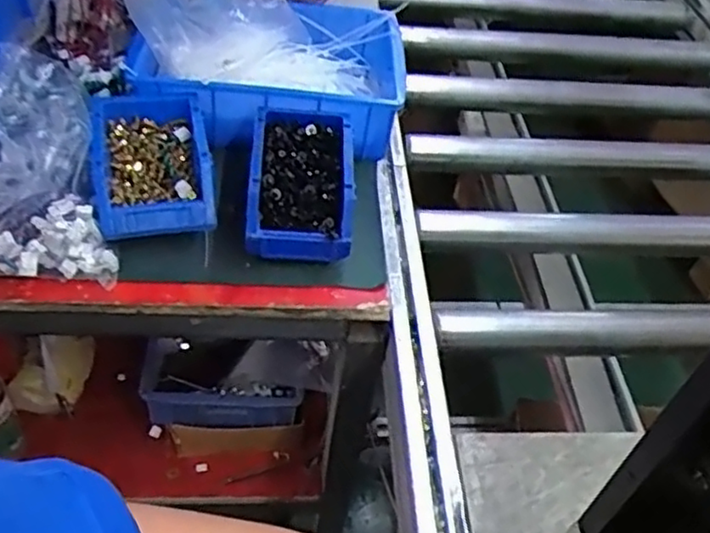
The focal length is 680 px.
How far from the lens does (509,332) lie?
700mm

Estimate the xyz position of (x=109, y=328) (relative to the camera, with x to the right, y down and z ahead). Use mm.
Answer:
(-229, 58, 634)

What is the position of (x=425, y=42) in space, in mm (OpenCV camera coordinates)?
(116, -371, 1124)

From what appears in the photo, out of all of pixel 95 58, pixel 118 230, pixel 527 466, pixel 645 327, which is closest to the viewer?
pixel 527 466

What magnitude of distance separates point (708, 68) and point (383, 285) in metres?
0.87

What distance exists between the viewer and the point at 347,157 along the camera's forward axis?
2.205ft

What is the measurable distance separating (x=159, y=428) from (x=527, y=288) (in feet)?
1.79

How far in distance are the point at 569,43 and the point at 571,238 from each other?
50.2cm

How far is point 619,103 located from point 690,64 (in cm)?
21.7

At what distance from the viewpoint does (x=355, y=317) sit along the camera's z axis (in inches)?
25.62

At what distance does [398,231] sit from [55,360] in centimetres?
57.9

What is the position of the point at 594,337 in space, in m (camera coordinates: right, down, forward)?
(0.248, 0.073, 0.702)

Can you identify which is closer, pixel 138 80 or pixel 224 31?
pixel 138 80

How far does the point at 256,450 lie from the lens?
3.105ft

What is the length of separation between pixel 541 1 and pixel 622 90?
0.38 m

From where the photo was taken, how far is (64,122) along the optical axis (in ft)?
2.21

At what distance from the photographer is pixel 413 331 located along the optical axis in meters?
0.66

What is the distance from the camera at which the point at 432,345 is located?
646 millimetres

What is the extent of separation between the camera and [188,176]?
2.222 ft

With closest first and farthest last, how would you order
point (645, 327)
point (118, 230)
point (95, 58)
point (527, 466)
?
point (527, 466), point (118, 230), point (645, 327), point (95, 58)

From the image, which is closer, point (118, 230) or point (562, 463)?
point (562, 463)

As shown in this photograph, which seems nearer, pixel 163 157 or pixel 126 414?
pixel 163 157

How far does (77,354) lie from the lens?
100.5 cm
